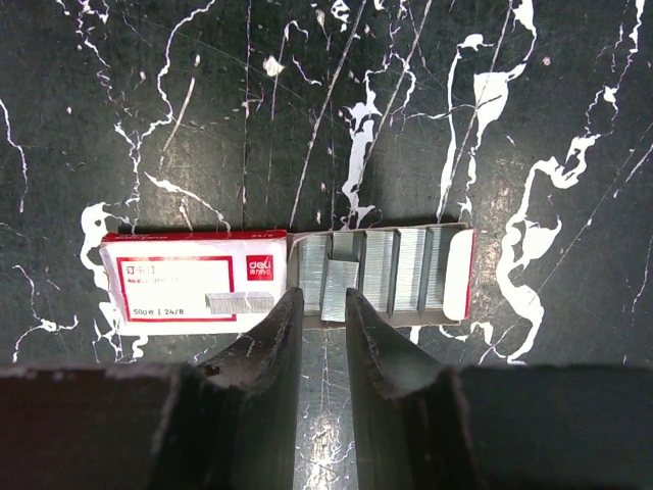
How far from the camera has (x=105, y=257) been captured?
5.75 inches

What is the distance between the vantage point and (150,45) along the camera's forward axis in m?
0.14

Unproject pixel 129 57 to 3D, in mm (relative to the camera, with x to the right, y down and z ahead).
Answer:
(-71, -67, 139)

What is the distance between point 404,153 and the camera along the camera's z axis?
0.499 feet

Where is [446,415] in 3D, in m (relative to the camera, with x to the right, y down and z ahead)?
(0.009, 0.014, 0.033)

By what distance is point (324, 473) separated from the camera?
0.20m

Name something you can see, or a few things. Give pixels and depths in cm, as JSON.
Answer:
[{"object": "red-and-white staple box", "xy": [189, 281], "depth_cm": 15.0}]

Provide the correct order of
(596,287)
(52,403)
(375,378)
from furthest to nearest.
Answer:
(596,287), (375,378), (52,403)

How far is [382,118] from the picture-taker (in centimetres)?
14.8

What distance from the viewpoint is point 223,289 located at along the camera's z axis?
152 millimetres

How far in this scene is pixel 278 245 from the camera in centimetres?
14.9

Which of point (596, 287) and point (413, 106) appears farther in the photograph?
point (596, 287)

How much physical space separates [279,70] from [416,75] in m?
0.05

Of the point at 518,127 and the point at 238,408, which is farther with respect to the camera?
the point at 518,127

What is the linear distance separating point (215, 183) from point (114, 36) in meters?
0.06

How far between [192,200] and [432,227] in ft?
0.31

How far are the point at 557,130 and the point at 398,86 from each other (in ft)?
0.21

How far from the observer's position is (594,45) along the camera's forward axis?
143 millimetres
